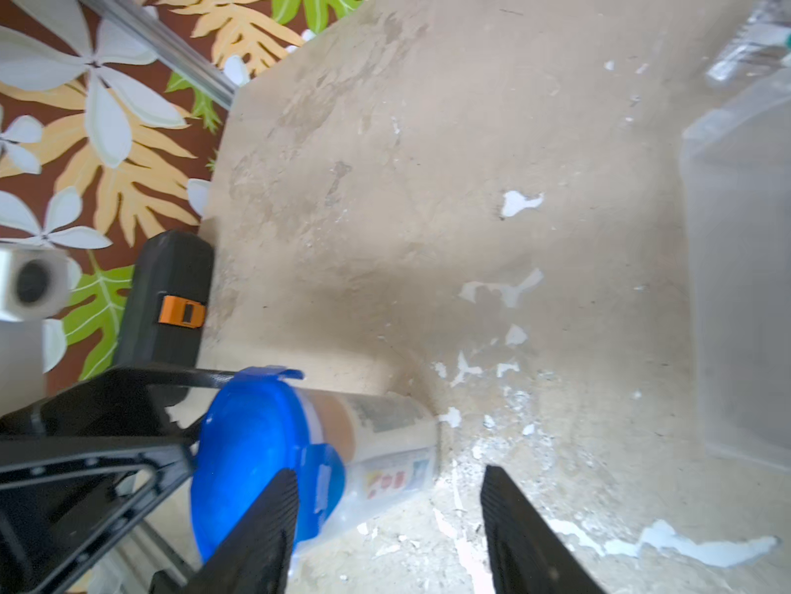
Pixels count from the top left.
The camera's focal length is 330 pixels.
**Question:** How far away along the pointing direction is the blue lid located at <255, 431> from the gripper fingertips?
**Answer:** about 4.9 cm

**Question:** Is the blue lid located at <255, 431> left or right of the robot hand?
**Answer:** left

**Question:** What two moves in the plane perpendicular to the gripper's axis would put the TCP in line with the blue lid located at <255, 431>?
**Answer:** left: 6.2 cm; down: 3.4 cm

